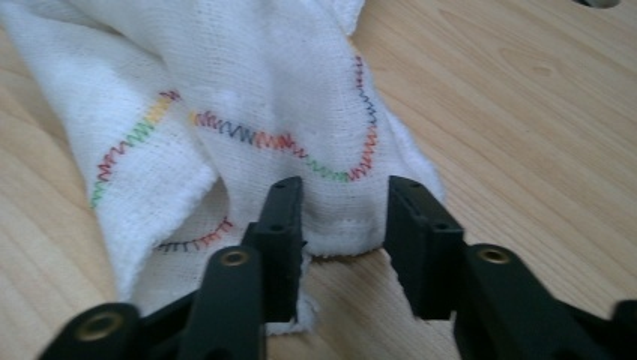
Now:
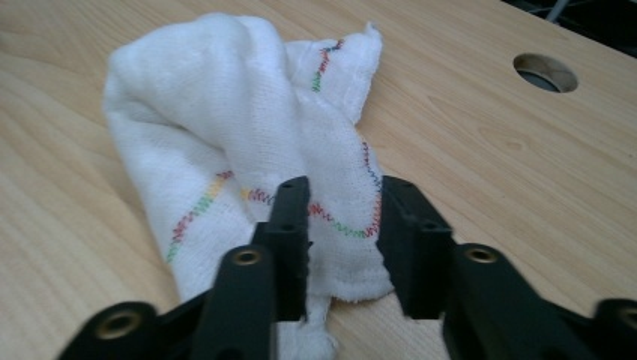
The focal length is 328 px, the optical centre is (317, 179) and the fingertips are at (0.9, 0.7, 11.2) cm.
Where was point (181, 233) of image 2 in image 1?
[108, 169]
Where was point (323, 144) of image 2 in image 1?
[300, 54]
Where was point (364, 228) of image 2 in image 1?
[348, 169]
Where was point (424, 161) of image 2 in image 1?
[432, 87]
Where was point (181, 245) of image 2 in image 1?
[109, 185]
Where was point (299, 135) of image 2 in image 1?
[266, 38]
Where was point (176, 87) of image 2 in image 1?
out of view
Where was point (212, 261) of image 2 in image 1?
[152, 208]
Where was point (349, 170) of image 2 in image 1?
[334, 92]
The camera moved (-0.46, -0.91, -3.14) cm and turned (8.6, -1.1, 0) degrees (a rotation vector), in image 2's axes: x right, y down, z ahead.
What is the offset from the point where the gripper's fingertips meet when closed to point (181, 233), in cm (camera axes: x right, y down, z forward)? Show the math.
Match in image 1: (108, 169)
Lens distortion: small
Without the rotation = (108, 169) rotated by (-8.6, 1.1, 0) degrees = (115, 218)
Parallax in x = 115 − 181 = -66 px
Pixels from centre = 115 − 317 = -202 px
Depth = (focal length × move right − pixels from centre × move ahead) / parallax = (328 × (-0.46) − (-202) × (-3.14)) / (-66) = (-150.88 − 634.28) / (-66) = -785.16 / (-66) = 11.9 cm
Right of the camera = (x − centre x) × depth / focal length = (181 − 317) × 11.9 / 328 = -4.9 cm
Down from the camera = (y − centre y) × depth / focal length = (233 − 179) × 11.9 / 328 = 2.0 cm
From the fingertips = (right, down, depth) − fingertips = (-4.9, 2.0, 11.9) − (0.9, 0.7, 11.2) = (-5.8, 1.3, 0.7) cm
Between the fingers? no
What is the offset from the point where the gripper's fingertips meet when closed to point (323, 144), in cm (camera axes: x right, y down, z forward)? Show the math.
Match in image 1: (300, 54)
Lens distortion: small
Without the rotation = (300, 54) rotated by (-8.6, 1.1, 0) degrees = (307, 108)
Parallax in y = 108 − 144 = -36 px
Pixels from centre = 108 − 179 = -71 px
Depth = (focal length × move down − pixels from centre × move ahead) / parallax = (328 × (-0.91) − (-71) × (-3.14)) / (-36) = (-298.48 − 222.94) / (-36) = -521.42 / (-36) = 14.5 cm
Right of the camera = (x − centre x) × depth / focal length = (323 − 317) × 14.5 / 328 = 0.3 cm
Down from the camera = (y − centre y) × depth / focal length = (144 − 179) × 14.5 / 328 = -1.5 cm
From the fingertips = (right, down, depth) − fingertips = (0.3, -1.5, 14.5) − (0.9, 0.7, 11.2) = (-0.6, -2.2, 3.3) cm
Between the fingers? no
